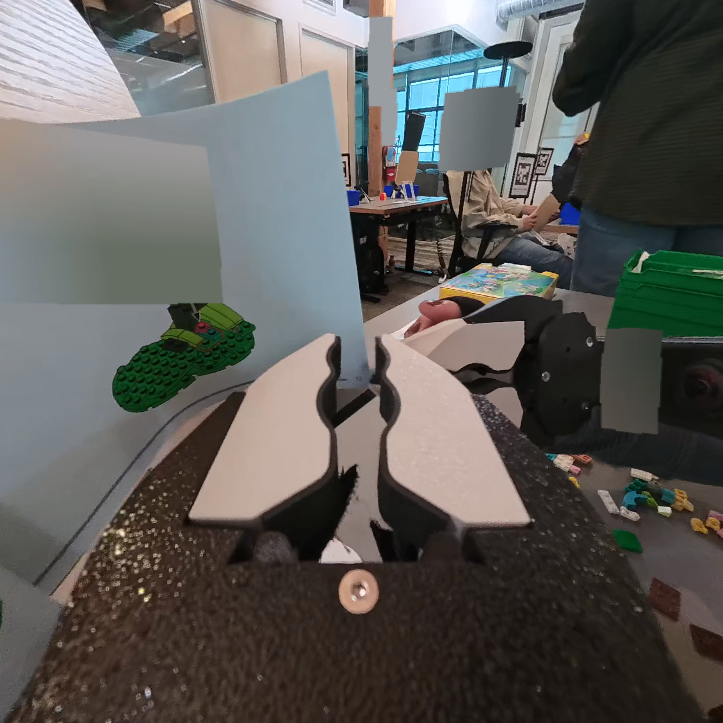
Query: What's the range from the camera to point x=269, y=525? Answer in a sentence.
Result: Point x=269, y=525 has a depth from the camera of 6 cm.
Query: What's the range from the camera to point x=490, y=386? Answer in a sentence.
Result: Point x=490, y=386 has a depth from the camera of 18 cm.
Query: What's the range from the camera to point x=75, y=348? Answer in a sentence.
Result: Point x=75, y=348 has a depth from the camera of 12 cm.
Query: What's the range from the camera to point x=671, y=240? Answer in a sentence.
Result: Point x=671, y=240 has a depth from the camera of 81 cm.
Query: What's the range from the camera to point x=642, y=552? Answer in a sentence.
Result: Point x=642, y=552 has a depth from the camera of 29 cm.
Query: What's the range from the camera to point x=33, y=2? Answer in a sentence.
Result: Point x=33, y=2 has a depth from the camera of 15 cm.
